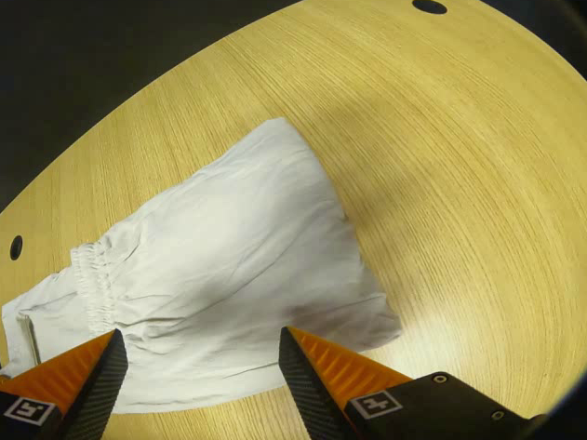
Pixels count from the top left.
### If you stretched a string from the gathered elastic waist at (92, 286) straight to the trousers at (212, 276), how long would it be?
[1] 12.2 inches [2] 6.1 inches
2

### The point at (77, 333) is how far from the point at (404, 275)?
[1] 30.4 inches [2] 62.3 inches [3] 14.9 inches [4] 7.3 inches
3

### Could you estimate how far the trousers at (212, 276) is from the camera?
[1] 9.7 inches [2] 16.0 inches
1

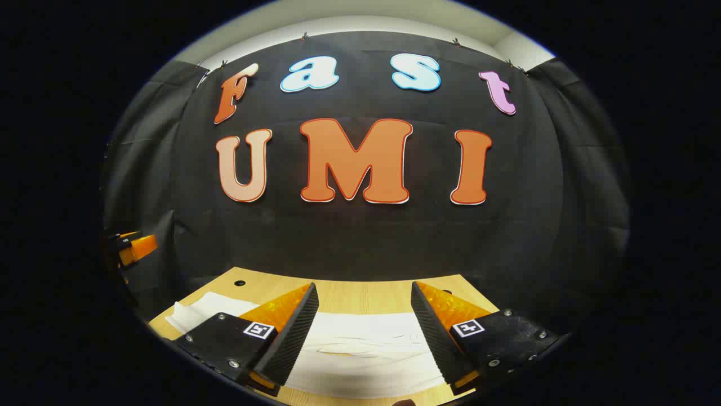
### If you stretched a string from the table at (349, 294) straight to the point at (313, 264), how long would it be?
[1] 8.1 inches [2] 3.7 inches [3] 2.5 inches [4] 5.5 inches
1

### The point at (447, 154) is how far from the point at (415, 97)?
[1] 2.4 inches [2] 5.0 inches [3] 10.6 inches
3

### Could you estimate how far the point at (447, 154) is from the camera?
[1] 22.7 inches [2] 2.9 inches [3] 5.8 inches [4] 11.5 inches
1

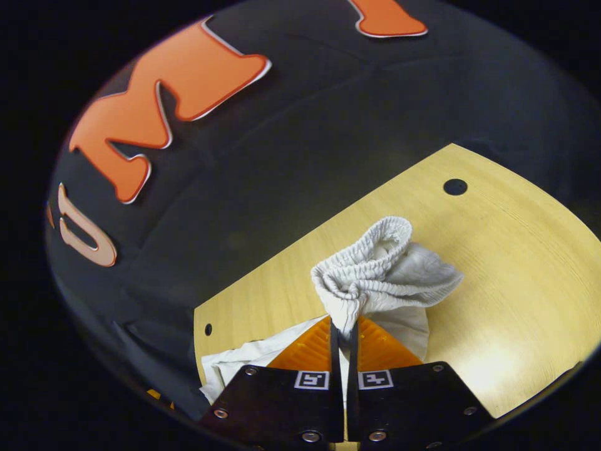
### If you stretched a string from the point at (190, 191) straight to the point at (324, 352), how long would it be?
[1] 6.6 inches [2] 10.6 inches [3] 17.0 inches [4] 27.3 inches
3

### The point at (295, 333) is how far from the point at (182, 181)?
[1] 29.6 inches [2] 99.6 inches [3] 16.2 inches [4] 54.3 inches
3

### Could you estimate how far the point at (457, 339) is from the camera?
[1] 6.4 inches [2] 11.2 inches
1

